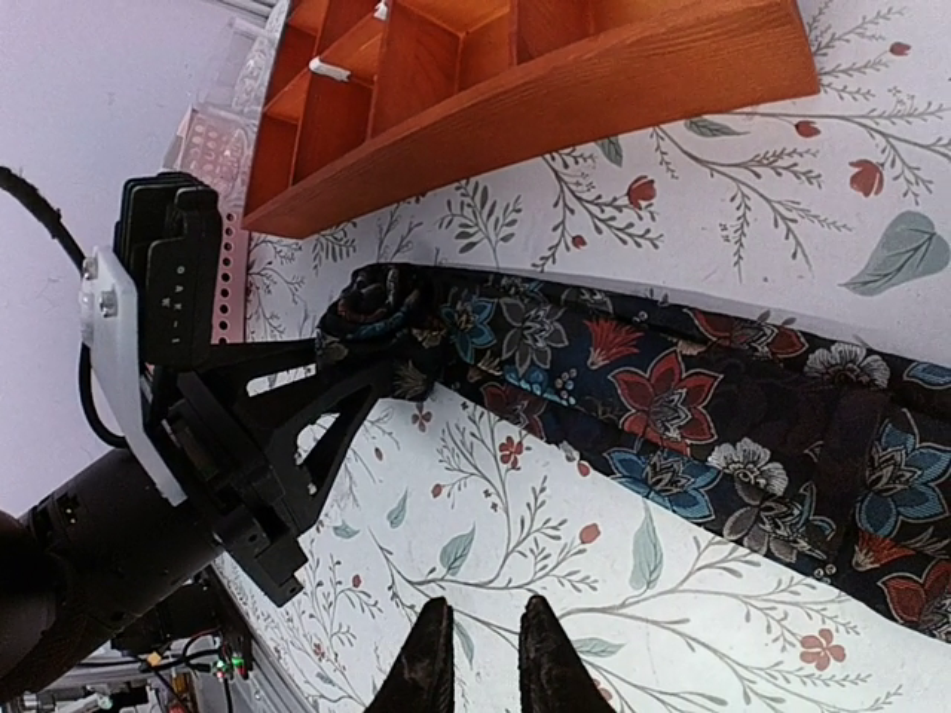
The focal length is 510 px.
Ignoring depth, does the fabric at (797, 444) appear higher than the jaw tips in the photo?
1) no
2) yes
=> 2
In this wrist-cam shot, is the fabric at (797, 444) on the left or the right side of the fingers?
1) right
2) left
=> 1
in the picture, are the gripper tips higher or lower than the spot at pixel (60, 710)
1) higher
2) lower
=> 1
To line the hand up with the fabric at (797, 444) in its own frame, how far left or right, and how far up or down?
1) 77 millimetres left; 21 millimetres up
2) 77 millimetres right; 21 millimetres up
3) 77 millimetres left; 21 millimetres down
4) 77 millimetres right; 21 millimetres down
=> 2
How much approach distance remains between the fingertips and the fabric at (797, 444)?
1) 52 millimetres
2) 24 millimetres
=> 2
